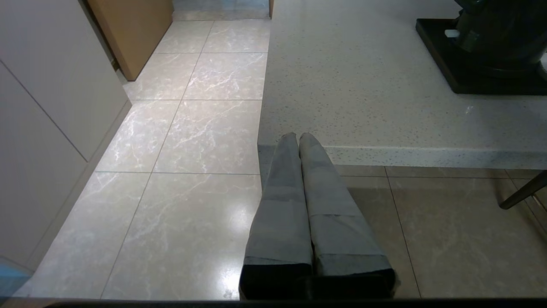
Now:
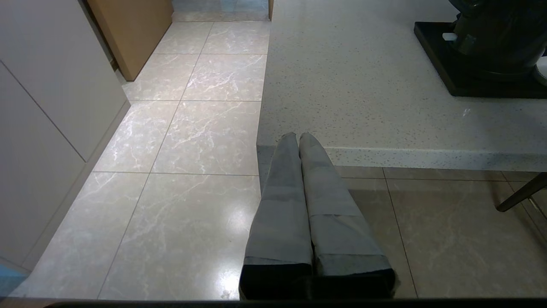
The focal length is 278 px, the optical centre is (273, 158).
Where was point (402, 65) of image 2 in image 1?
[404, 63]
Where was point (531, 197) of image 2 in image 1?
[535, 195]
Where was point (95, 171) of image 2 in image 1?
[97, 171]
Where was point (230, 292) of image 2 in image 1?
[232, 291]
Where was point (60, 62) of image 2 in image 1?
[61, 63]
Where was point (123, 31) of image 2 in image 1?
[124, 31]
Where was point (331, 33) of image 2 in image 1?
[332, 31]
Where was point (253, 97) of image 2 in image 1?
[254, 96]
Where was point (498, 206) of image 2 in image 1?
[501, 203]
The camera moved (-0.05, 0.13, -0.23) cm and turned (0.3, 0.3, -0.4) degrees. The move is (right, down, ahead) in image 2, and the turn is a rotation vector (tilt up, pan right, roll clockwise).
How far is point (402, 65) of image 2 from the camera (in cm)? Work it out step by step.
In image 1: (404, 63)
Lens distortion: small
Without the rotation = (404, 63) rotated by (-0.3, -0.3, 0.4) degrees = (403, 66)
Disparity in x = 403 − 402 = 1 px, too small to triangulate
Depth ≈ 50.4 cm
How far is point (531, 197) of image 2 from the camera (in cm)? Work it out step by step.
In image 1: (535, 195)
Lens distortion: small
Without the rotation = (535, 195) rotated by (-0.3, -0.3, 0.4) degrees = (532, 198)
Disparity in x = 532 − 531 = 1 px, too small to triangulate
Depth ≈ 125.6 cm
